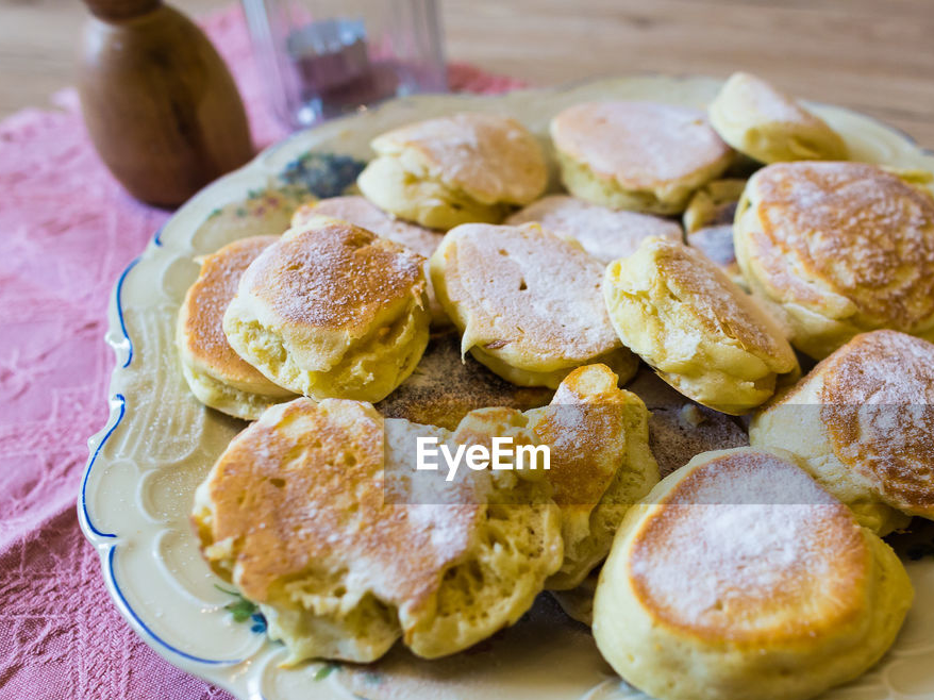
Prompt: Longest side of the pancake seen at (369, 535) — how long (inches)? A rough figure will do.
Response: I'd say 4 in.

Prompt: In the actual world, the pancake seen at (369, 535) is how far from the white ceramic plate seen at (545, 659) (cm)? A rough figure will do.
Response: 6 cm

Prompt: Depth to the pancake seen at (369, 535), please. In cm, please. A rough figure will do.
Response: About 32 cm from the camera.

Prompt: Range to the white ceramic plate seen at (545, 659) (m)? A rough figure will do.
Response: Roughly 0.34 m from the viewpoint.

